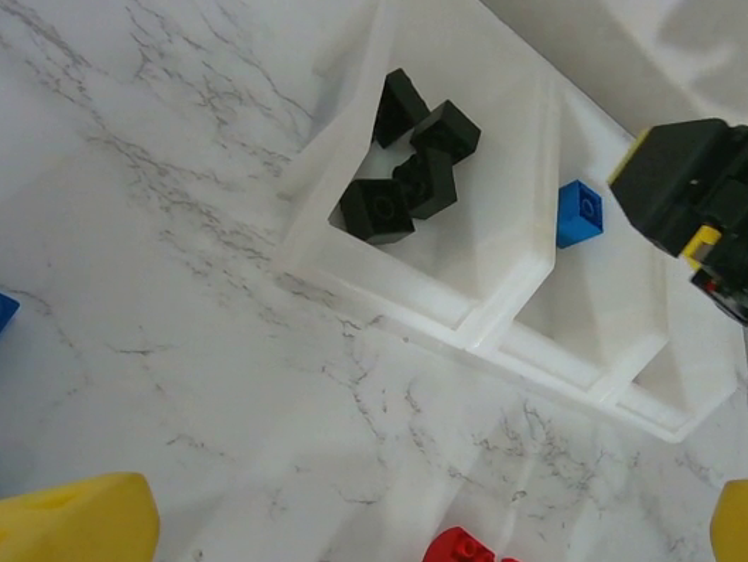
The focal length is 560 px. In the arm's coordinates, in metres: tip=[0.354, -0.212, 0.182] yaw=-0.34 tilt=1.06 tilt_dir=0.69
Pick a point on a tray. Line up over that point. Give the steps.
Tray: at (402, 289)
Where the gripper would land: (144, 510)
Error right in the image ≈ 0.090 m
Error up in the image ≈ 0.107 m
Image right, in the arm's axes = (cos(yaw), sin(yaw)) = (cos(-0.34), sin(-0.34)) = (0.943, -0.333)
Image up, in the arm's axes = (-sin(yaw), cos(yaw)) = (0.333, 0.943)
Move = error right × image right + error up × image up = 0.090 × (0.943, -0.333) + 0.107 × (0.333, 0.943) = (0.121, 0.071) m
Goal = tip + move = (0.354, -0.212) + (0.121, 0.071) = (0.475, -0.141) m
Length of the move = √(0.121² + 0.071²) = 0.140 m
Lined up before moving (within 0.02 m)? 0.140 ≥ 0.02, so no
